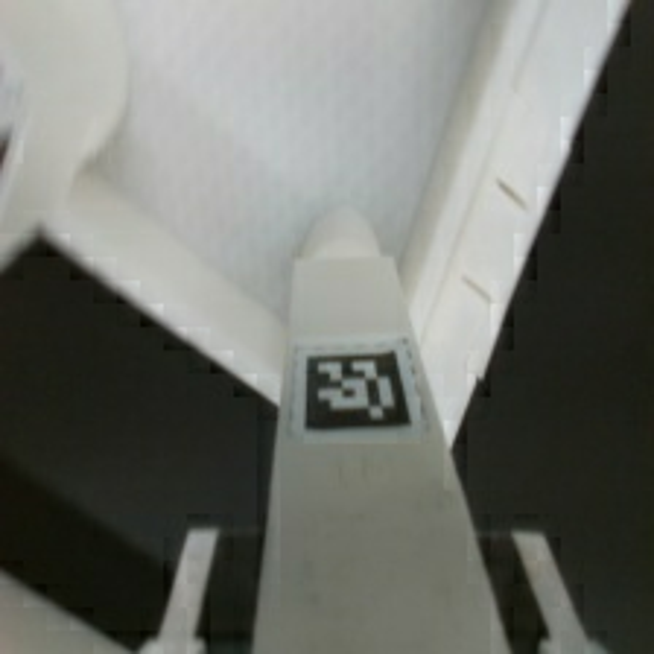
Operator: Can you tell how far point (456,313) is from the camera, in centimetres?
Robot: 15.4 cm
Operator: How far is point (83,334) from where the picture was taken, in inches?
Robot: 7.4 in
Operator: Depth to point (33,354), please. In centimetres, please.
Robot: 18.9 cm
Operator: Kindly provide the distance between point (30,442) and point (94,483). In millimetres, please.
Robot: 28 mm
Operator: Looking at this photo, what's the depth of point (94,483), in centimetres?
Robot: 20.2 cm
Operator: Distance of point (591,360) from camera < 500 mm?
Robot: yep
